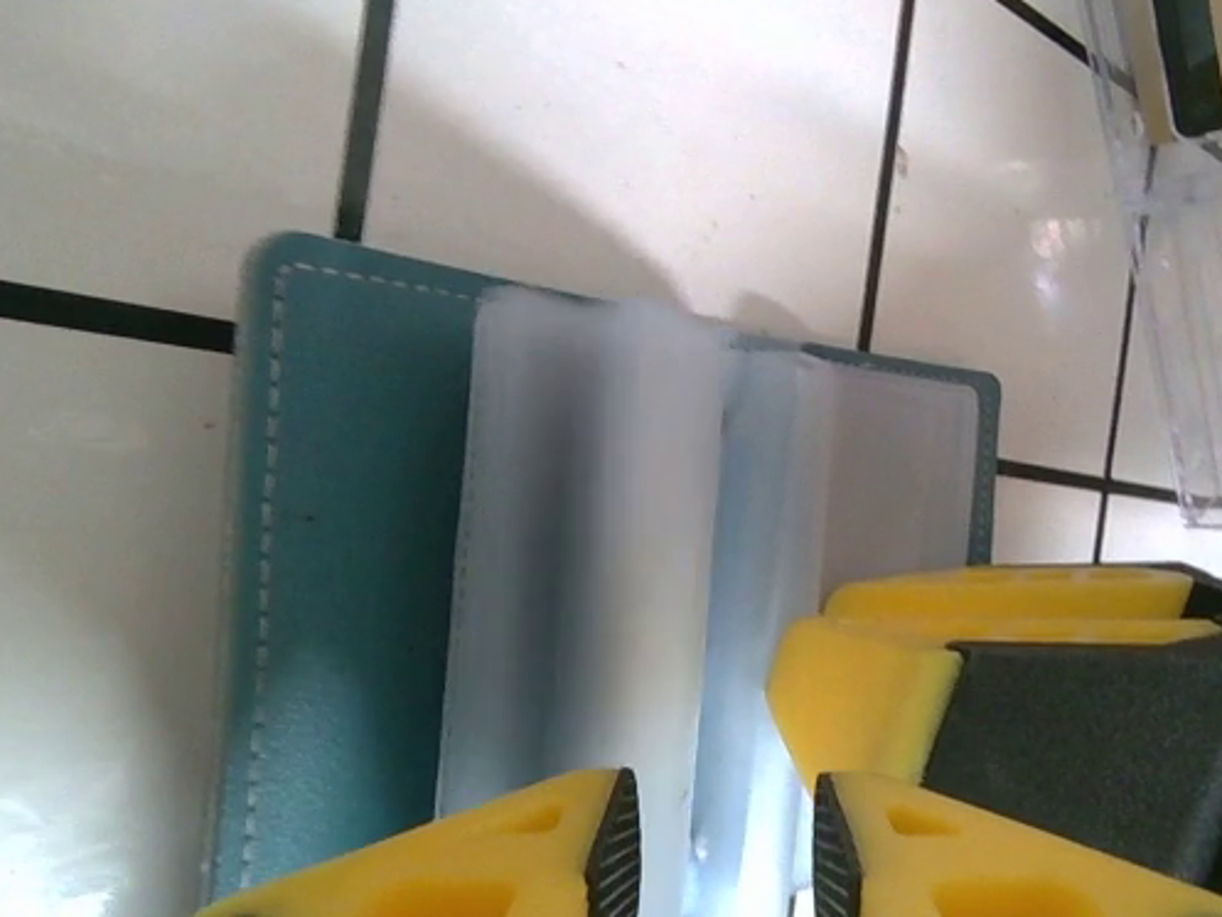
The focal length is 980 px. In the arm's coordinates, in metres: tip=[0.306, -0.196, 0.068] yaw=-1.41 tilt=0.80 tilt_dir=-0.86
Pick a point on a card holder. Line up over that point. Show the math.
Card holder: at (338, 554)
Where the gripper would land: (496, 697)
Offset right in the image ≈ -0.018 m
Offset up in the image ≈ 0.020 m
Image right, in the arm's axes = (cos(yaw), sin(yaw)) = (cos(-1.41), sin(-1.41)) = (0.160, -0.987)
Image up, in the arm's axes = (-sin(yaw), cos(yaw)) = (0.987, 0.160)
Move = offset right × image right + offset up × image up = -0.018 × (0.160, -0.987) + 0.020 × (0.987, 0.160) = (0.017, 0.021) m
Goal = tip + move = (0.306, -0.196) + (0.017, 0.021) = (0.323, -0.175) m
Length of the move = √(0.017² + 0.021²) = 0.027 m
Lined up already (within 0.02 m)? 0.027 ≥ 0.02, so no
